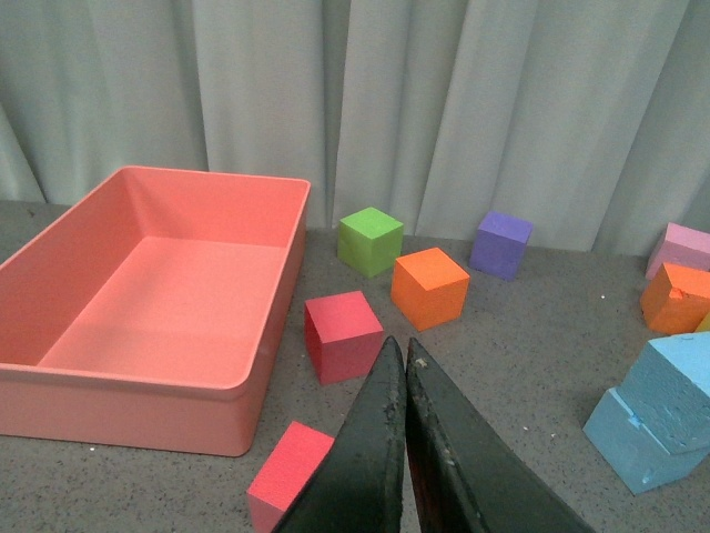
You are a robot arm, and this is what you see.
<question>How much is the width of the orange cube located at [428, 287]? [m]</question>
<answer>about 0.092 m</answer>
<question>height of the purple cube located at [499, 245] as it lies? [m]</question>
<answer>about 0.065 m</answer>
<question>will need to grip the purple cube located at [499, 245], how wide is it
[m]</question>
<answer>about 0.062 m</answer>
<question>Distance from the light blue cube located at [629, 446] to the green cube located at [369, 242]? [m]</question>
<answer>about 0.327 m</answer>
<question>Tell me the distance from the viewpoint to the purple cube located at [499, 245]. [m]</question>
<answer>about 0.568 m</answer>
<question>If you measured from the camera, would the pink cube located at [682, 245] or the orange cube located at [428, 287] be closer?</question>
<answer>the orange cube</answer>
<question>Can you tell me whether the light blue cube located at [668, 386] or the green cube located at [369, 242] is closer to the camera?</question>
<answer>the light blue cube</answer>
